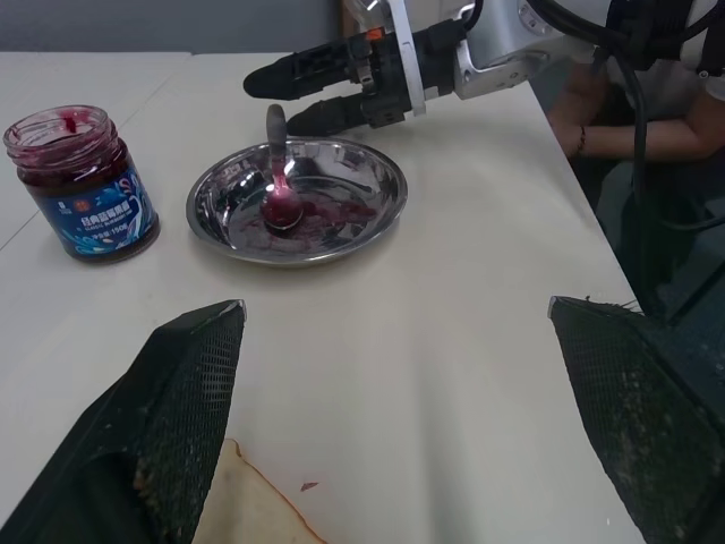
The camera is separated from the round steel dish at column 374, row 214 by 294 millimetres.
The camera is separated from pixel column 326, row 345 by 227 millimetres.
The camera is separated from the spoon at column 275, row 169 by 305 millimetres.
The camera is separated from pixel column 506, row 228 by 295 millimetres.
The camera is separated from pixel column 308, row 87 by 316 millimetres.
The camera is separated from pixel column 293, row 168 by 328 millimetres.
